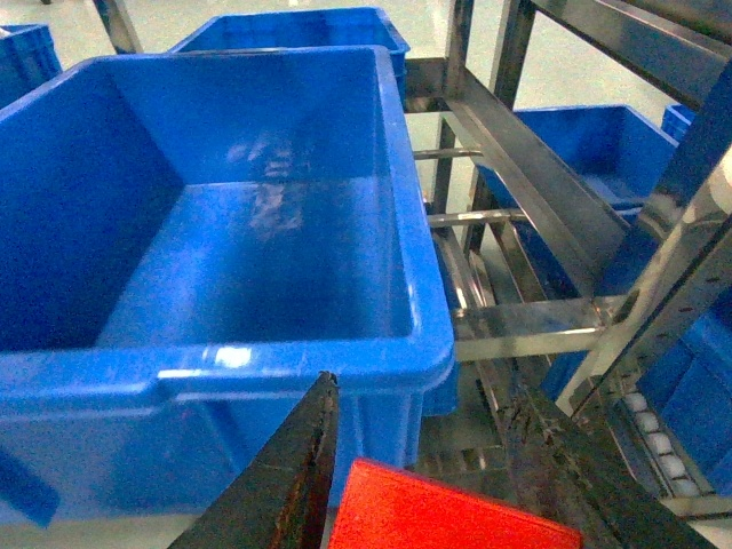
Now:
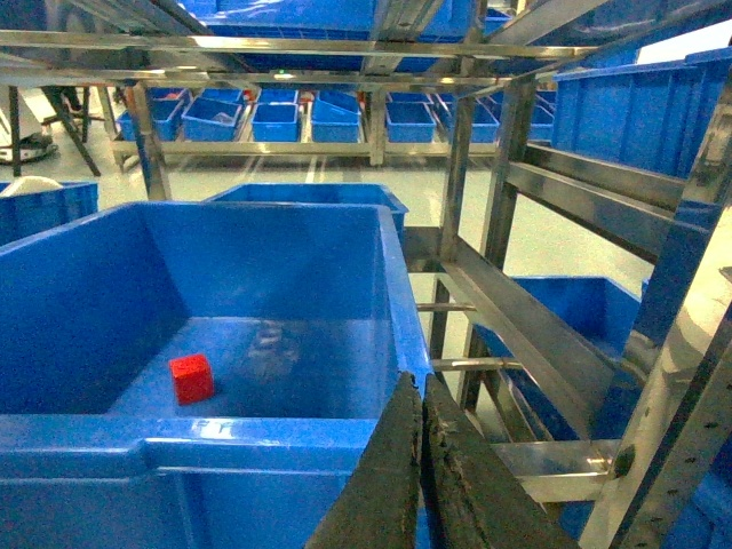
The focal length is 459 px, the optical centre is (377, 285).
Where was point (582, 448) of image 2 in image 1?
[583, 305]
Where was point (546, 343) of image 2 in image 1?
[556, 196]
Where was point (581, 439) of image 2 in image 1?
[583, 296]
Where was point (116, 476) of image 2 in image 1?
[139, 407]
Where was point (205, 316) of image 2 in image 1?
[200, 183]
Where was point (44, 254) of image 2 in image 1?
[10, 138]
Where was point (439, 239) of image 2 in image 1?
[445, 73]
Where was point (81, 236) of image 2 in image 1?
[48, 107]
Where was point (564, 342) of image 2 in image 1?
[575, 196]
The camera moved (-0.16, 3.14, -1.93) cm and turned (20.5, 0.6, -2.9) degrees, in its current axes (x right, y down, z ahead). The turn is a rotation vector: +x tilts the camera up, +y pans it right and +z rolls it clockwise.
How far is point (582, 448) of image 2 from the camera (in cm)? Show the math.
In image 1: (583, 305)
Lens distortion: small
Without the rotation = (583, 305) rotated by (-20.5, -0.6, 2.9) degrees = (590, 491)
Disparity in y = 491 - 448 = 43 px
Pixels from centre = 491 - 285 = 206 px
Depth = (focal length * move down - pixels from centre * move ahead) / disparity = (459 * 3.14 - 206 * (-1.93)) / 43 = (1441.26 - (-397.58)) / 43 = 1838.84 / 43 = 42.8 cm
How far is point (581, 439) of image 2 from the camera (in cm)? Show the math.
In image 1: (583, 296)
Lens distortion: small
Without the rotation = (583, 296) rotated by (-20.5, -0.6, 2.9) degrees = (588, 480)
Disparity in y = 480 - 439 = 41 px
Pixels from centre = 480 - 285 = 195 px
Depth = (focal length * move down - pixels from centre * move ahead) / disparity = (459 * 3.14 - 195 * (-1.93)) / 41 = (1441.26 - (-376.35)) / 41 = 1817.61 / 41 = 44.3 cm
